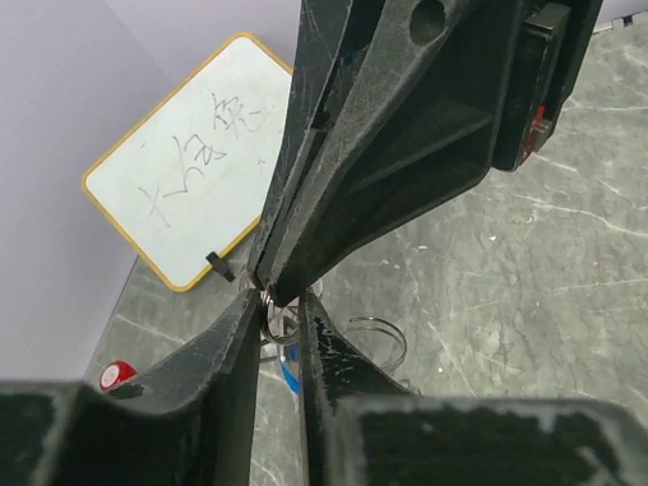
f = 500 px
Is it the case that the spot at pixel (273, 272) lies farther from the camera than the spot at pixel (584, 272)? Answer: Nope
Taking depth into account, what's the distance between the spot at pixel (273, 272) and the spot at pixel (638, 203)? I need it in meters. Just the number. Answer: 0.40
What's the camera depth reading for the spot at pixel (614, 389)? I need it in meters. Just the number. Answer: 0.36
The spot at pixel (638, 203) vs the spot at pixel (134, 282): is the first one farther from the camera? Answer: Nope
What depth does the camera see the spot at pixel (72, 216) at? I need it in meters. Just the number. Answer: 0.66
